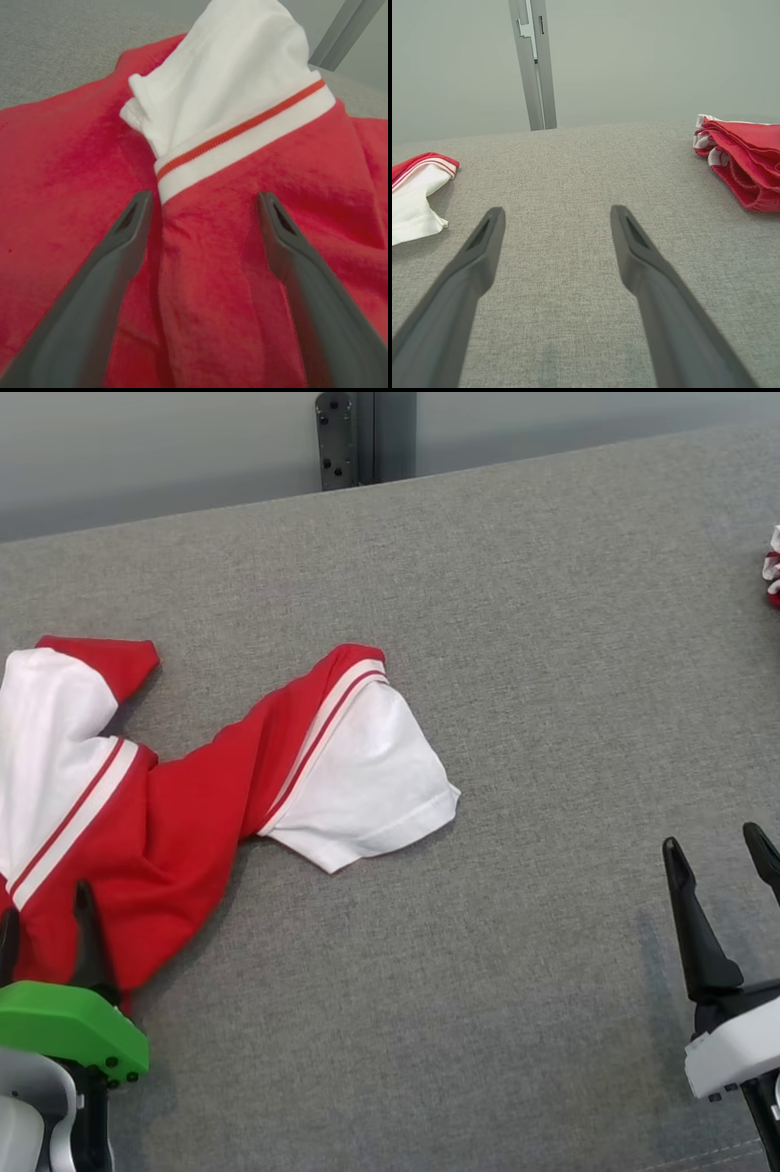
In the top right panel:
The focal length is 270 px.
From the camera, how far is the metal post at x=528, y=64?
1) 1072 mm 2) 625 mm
2
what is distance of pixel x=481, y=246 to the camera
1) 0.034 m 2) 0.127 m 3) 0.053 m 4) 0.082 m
4
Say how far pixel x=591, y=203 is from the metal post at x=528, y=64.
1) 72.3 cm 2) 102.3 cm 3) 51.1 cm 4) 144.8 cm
3
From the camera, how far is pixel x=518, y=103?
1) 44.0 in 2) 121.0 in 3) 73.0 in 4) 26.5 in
4
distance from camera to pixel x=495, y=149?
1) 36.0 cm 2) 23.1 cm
1
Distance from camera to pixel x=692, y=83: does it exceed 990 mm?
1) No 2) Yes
1
